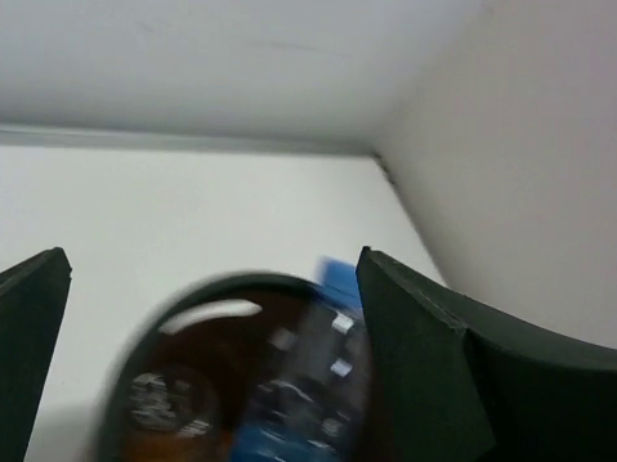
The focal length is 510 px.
### Estimate the distance between the fingertips and the bottle near (x=296, y=436). [cm] Tell me briefly.
It's 18.0 cm.

